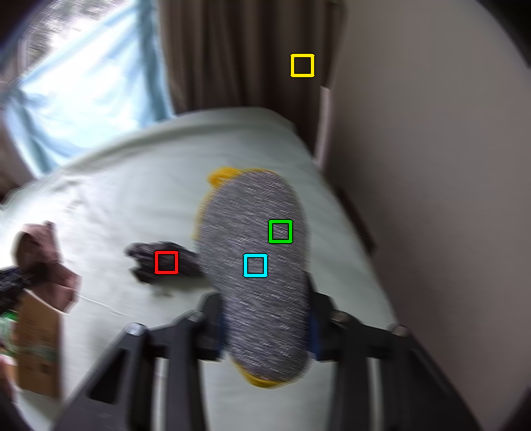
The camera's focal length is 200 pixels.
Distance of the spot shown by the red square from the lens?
22.0 centimetres

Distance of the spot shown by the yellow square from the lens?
52.0 centimetres

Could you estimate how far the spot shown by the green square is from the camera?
9.1 centimetres

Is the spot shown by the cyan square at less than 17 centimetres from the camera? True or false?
true

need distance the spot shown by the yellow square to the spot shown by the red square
69.7 centimetres

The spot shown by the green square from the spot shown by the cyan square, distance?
2.0 centimetres

